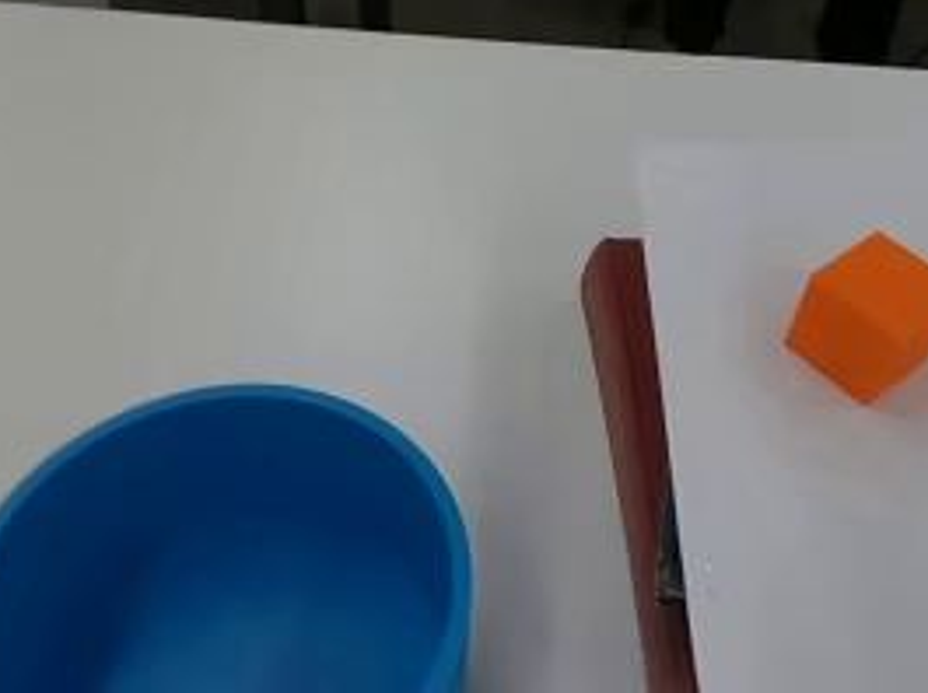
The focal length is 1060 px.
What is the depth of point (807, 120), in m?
0.689
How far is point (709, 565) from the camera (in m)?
0.359
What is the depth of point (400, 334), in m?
0.560
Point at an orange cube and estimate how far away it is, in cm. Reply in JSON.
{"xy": [873, 316], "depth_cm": 38.3}
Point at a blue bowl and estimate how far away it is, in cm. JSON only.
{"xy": [211, 551], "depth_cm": 44.8}
